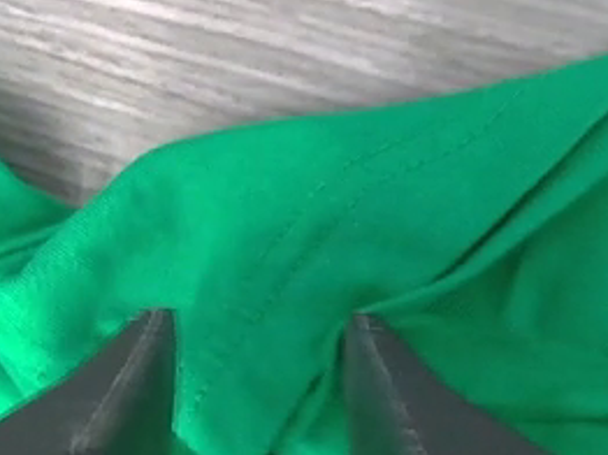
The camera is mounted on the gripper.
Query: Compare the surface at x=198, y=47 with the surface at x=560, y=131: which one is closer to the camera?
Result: surface at x=560, y=131
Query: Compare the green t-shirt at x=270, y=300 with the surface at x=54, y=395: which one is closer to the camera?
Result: surface at x=54, y=395
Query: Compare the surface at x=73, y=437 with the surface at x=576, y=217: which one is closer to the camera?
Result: surface at x=73, y=437
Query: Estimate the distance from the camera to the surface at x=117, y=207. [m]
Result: 0.170
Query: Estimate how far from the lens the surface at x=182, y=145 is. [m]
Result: 0.171
